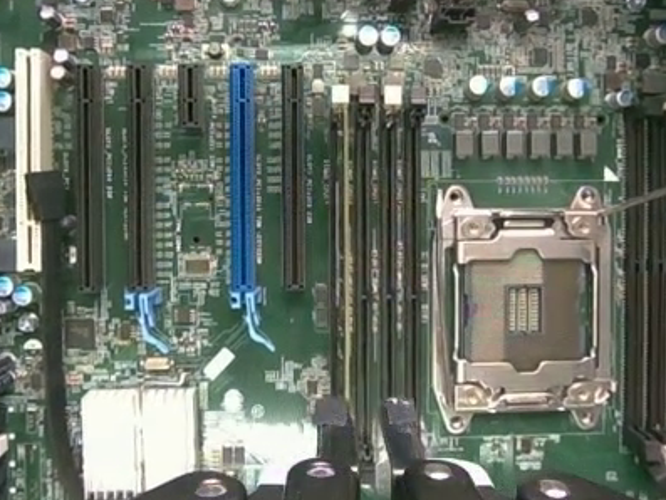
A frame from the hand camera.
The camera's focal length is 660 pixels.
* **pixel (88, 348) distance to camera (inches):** 10.7
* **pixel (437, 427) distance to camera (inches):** 11.1
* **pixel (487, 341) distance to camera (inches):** 10.9
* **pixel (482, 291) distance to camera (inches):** 10.9
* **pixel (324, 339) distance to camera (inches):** 10.9
